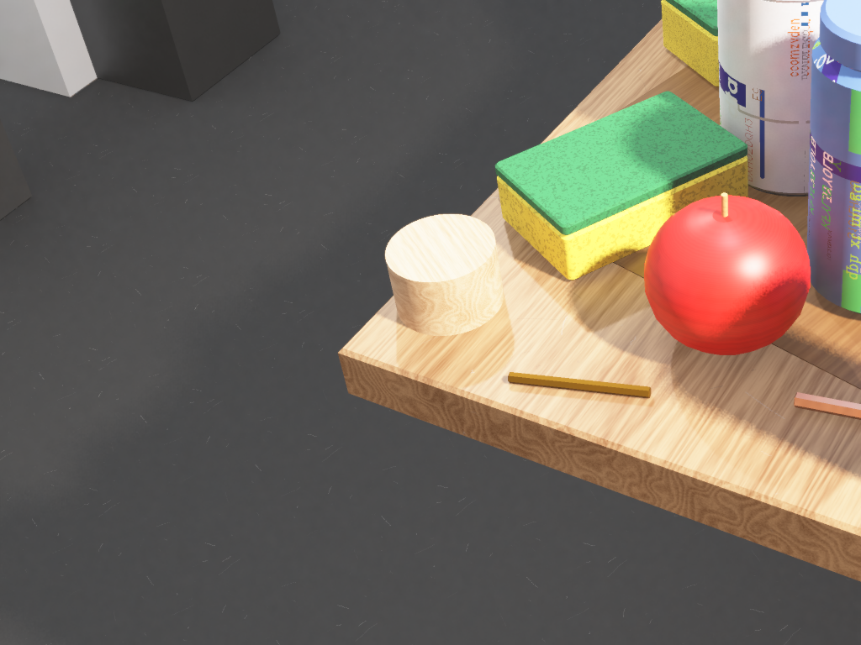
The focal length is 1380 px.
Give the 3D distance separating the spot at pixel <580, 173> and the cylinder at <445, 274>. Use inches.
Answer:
3.5
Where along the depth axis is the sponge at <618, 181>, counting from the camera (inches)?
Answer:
25.0
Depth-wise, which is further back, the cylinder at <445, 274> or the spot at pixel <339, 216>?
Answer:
spot at pixel <339, 216>
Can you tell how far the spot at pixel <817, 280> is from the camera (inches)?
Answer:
23.4
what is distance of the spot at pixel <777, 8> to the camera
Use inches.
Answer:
23.5
